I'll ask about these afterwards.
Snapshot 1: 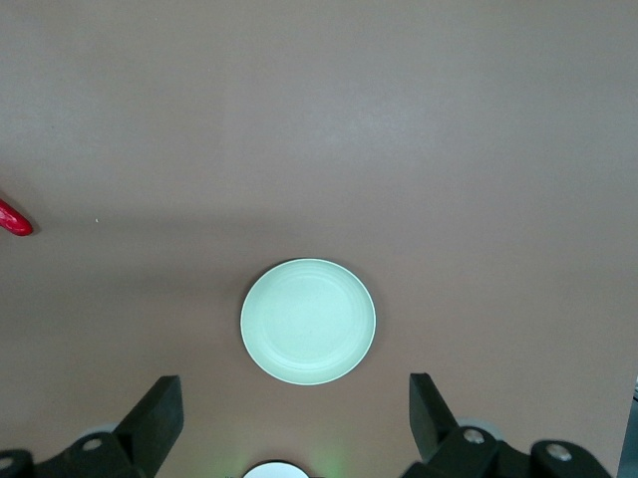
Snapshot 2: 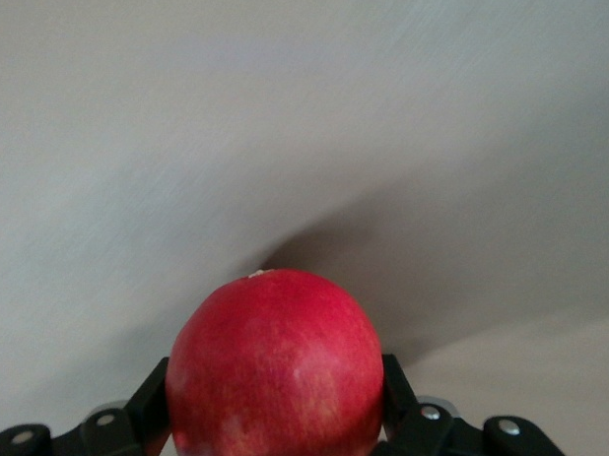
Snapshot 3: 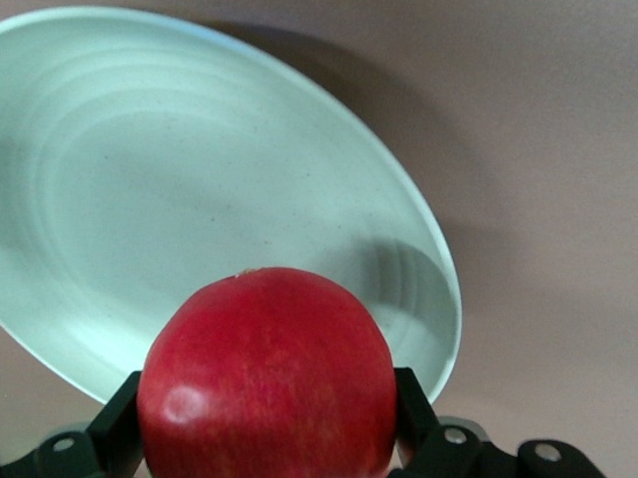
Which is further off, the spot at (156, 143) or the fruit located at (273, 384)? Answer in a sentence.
Looking at the spot at (156, 143) and the fruit located at (273, 384), the one further back is the spot at (156, 143).
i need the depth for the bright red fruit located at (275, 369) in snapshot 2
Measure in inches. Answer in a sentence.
Along the camera's viewing axis, the bright red fruit located at (275, 369) in snapshot 2 is 4.0 in out.
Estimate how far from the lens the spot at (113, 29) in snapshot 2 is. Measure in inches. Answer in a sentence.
The camera depth at the spot at (113, 29) in snapshot 2 is 5.7 in.
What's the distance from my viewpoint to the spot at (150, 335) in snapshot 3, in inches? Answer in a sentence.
Measured from the camera, the spot at (150, 335) in snapshot 3 is 9.2 in away.
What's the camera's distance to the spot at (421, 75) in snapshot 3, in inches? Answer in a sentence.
Seen from the camera, the spot at (421, 75) in snapshot 3 lies at a depth of 5.3 in.
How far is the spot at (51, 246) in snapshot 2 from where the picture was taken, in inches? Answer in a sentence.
The spot at (51, 246) in snapshot 2 has a depth from the camera of 7.0 in.
